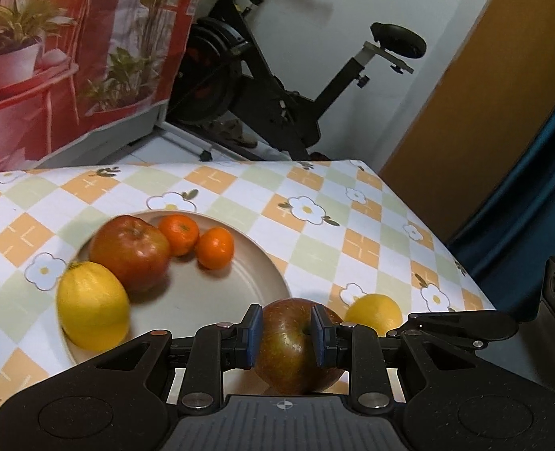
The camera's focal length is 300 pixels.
[request] How far back from the lens is pixel [108, 401]?
A: 10 cm
B: 5 cm
C: 1 cm
D: 3 cm
[reply] B
[request] What's the range from the camera to pixel [435, 70]?
A: 35 cm
B: 62 cm
C: 20 cm
D: 109 cm
[reply] D
[request] depth from camera for pixel [240, 248]
A: 16 cm
B: 8 cm
C: 30 cm
D: 4 cm
[reply] C
[request] Where along the depth axis is pixel [318, 25], counting from the camera?
A: 114 cm
B: 77 cm
C: 53 cm
[reply] A
